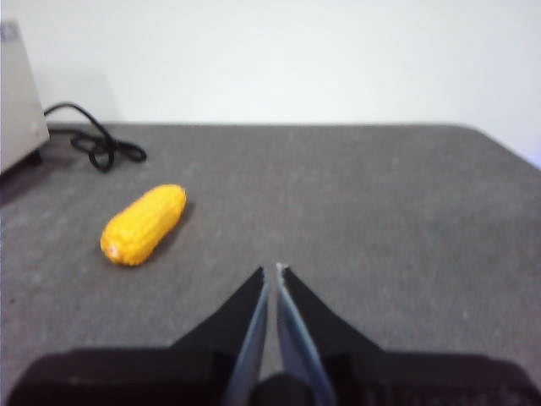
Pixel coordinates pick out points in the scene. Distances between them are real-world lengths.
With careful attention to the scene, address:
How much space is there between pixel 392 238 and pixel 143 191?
31.3cm

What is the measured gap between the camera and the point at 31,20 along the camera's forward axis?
2.185 feet

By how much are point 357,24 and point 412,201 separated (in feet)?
1.206

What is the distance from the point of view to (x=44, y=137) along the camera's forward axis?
0.566m

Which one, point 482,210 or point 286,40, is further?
point 286,40

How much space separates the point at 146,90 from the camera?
2.385 ft

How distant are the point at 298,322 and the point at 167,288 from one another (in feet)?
0.867

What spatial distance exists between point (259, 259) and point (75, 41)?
578 millimetres

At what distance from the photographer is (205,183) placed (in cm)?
51.7

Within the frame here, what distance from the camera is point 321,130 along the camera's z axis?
0.729m

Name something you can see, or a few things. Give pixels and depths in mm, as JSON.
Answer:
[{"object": "table", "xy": [406, 221], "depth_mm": 434}]

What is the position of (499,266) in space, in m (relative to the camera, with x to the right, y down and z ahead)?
(0.210, 0.062, 0.362)

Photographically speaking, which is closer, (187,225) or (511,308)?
(511,308)

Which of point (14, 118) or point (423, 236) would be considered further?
point (14, 118)

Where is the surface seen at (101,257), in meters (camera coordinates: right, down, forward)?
(-0.169, 0.054, 0.368)

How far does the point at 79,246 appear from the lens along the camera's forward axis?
0.383 metres

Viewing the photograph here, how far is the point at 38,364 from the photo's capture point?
54 millimetres

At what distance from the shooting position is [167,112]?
0.749m
